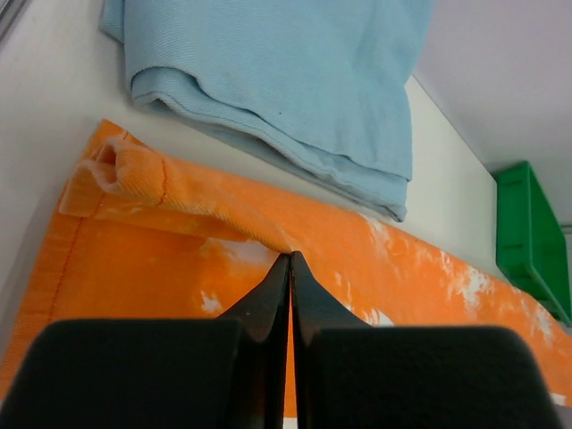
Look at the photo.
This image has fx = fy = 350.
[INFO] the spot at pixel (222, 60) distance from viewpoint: 232 mm
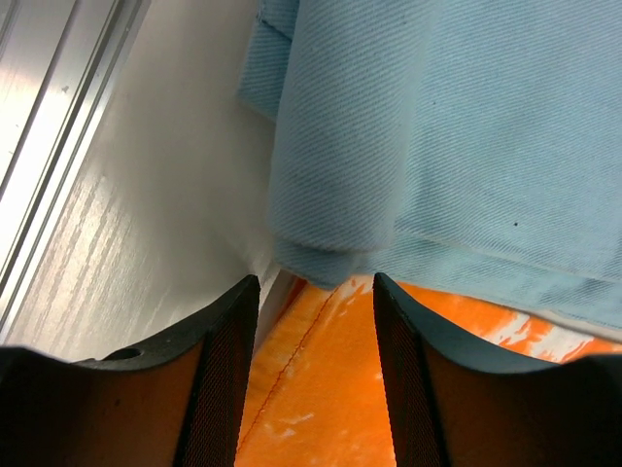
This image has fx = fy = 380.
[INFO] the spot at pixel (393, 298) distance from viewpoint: 114 mm
